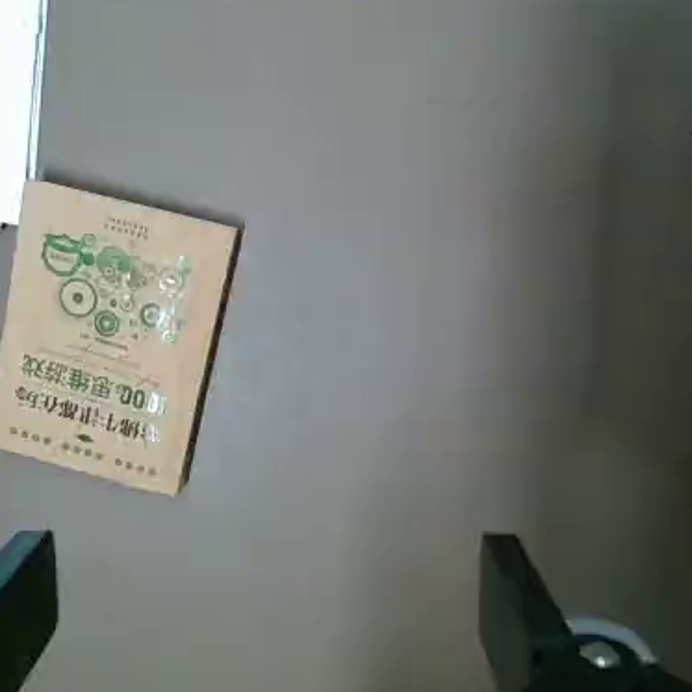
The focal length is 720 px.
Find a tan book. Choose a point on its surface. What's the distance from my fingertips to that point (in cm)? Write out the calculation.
Where the fingertips would meet: at (273, 544), depth ~ 15.6 cm
Tan book: at (115, 299), depth ~ 57.5 cm
Ahead = object depth - fingertip depth = 57.5 - 15.6 = 41.9 cm
Right of the fingertips ~ -14.7 cm
Down from the fingertips ~ -6.0 cm
Straight-line distance = sqrt(ahead**2 + right**2 + down**2) = sqrt(41.9**2 + (-14.7)**2 + (-6.0)**2) = 44.8 cm
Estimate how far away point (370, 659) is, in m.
0.63
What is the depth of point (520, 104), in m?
0.53
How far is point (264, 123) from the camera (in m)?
0.55
